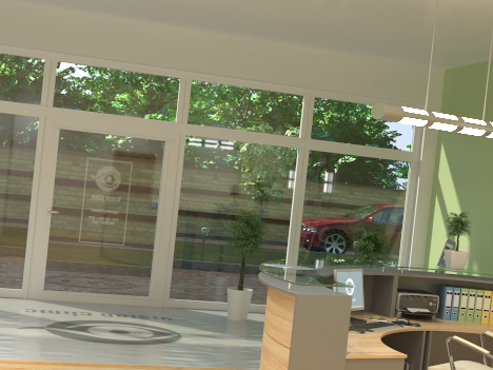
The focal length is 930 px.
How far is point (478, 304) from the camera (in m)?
8.027
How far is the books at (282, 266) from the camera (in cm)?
651.2
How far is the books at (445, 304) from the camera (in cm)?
801.5
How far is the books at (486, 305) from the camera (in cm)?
806.0
